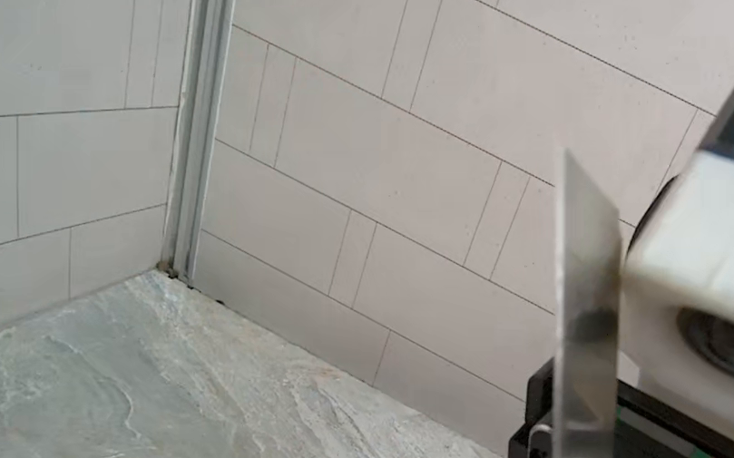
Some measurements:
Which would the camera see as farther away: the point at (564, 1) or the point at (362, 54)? That's the point at (362, 54).
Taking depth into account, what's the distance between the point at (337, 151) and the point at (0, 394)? Around 42.0 cm, point to point.
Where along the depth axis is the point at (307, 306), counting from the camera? The depth is 88.0 cm.
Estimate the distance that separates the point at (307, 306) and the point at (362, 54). Estimated: 31.8 cm.
